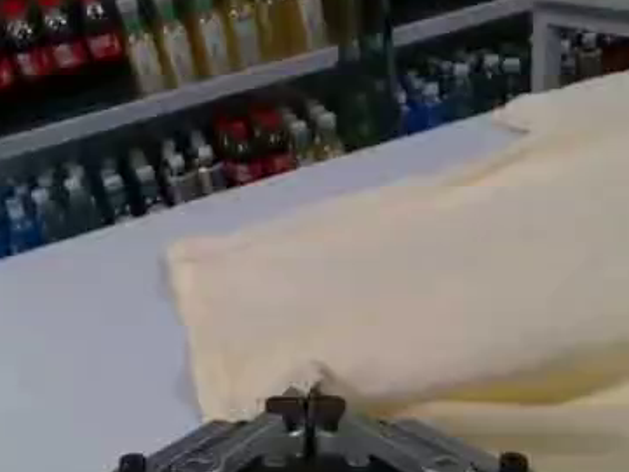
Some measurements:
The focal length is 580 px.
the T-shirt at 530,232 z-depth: 392 millimeters
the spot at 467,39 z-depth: 1529 millimeters
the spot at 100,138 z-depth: 1368 millimeters
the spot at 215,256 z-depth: 430 millimeters
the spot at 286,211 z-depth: 473 millimeters
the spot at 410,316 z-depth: 335 millimeters
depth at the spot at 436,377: 290 millimeters
